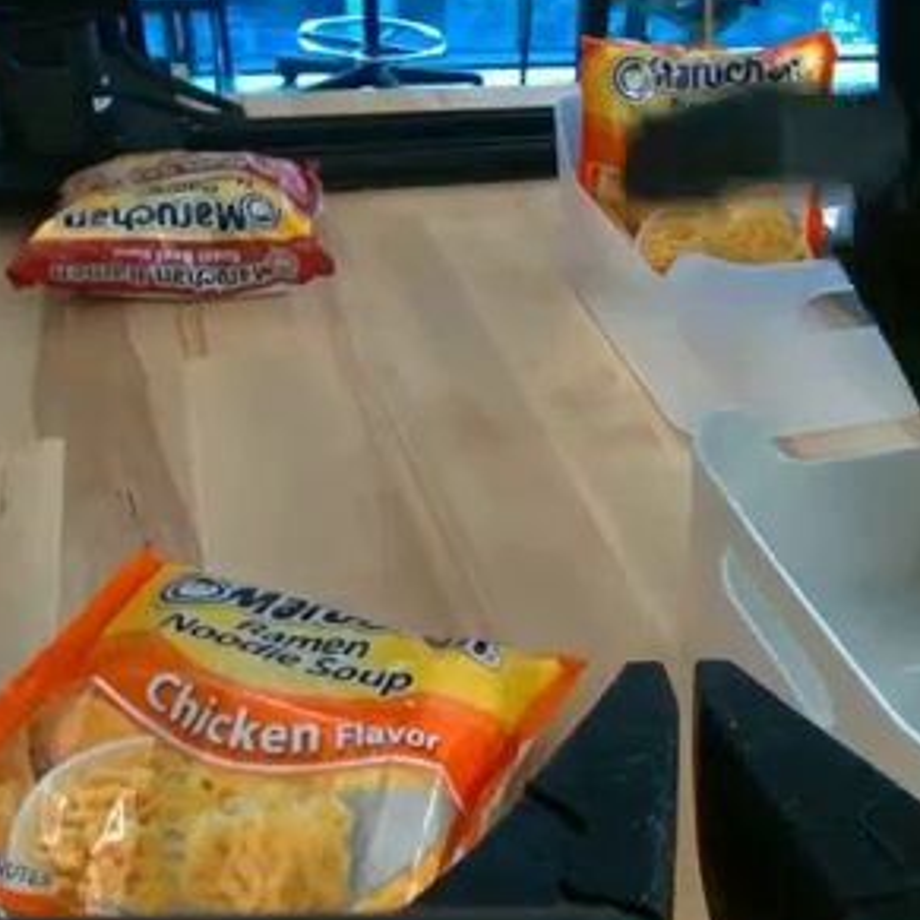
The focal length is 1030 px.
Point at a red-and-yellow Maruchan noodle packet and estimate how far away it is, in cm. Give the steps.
Position in the image: (178, 226)
Endpoints: (45, 224), (314, 224)
Span in the image = 314 - 45 = 269 px
Physical span ≈ 11.5 cm
Distance = focal length · physical span / span in the image = 1030 · 11.5 / 269 = 44.0 cm
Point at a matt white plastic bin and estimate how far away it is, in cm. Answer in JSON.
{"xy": [833, 576], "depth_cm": 34.5}
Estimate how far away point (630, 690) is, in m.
0.096
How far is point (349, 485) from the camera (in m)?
0.379
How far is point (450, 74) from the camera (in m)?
3.335
